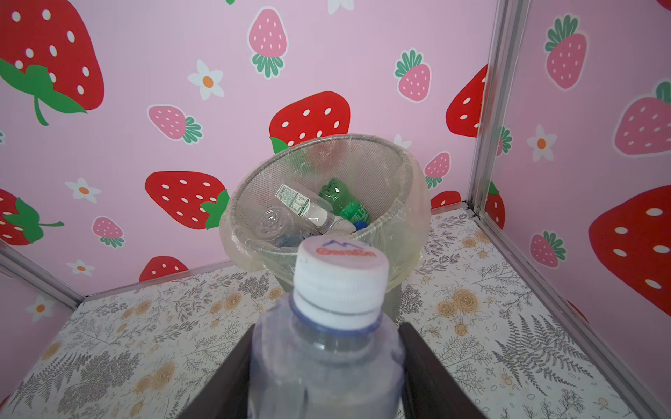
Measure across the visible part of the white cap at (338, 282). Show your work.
Actual span ≈ 3.1 cm
Edge pixels: (294, 275), (384, 290)
Span in the image = √((384 - 294)² + (290 - 275)²) = 91 px
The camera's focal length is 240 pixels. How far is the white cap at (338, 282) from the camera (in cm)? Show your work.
Depth = focal length · actual span / span in the image = 240 · 3.1 / 91 = 8.2 cm
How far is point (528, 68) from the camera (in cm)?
42.0
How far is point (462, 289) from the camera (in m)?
0.468
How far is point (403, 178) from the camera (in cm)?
30.1
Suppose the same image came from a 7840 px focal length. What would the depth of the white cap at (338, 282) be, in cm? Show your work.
Depth = focal length · actual span / span in the image = 7840 · 3.1 / 91 = 267.1 cm
